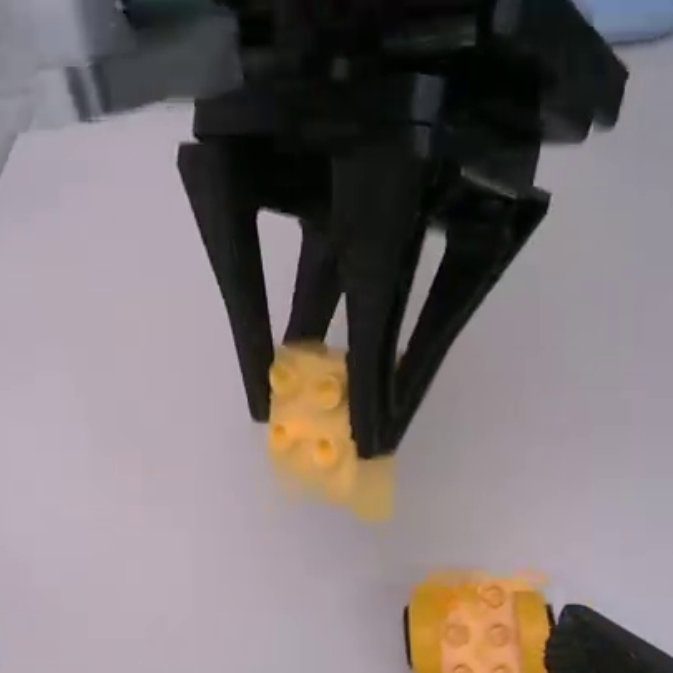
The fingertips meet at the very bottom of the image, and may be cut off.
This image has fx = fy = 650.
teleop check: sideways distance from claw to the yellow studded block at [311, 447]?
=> Right by 1.3 centimetres
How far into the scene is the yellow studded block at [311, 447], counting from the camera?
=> Roughly 17.2 centimetres
